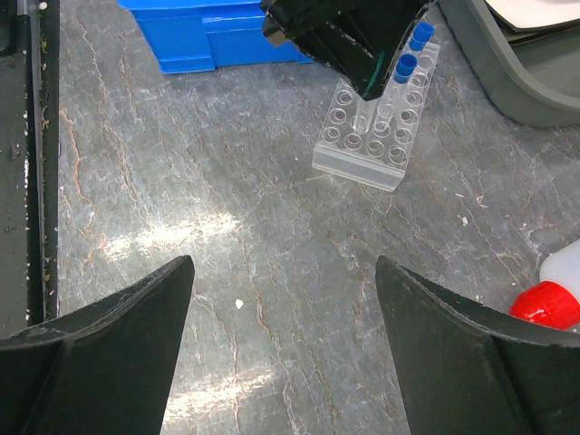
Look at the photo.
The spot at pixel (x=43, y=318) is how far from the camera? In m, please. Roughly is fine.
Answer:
about 0.29 m
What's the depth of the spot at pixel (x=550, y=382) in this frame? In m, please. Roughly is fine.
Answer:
about 0.05 m
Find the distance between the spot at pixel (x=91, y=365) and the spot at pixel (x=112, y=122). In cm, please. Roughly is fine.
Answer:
about 32 cm
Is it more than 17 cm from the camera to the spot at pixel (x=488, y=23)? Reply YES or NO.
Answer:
YES
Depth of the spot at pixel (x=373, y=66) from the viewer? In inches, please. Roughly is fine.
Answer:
about 8 in
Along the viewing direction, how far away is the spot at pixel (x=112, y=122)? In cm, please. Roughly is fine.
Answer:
about 34 cm
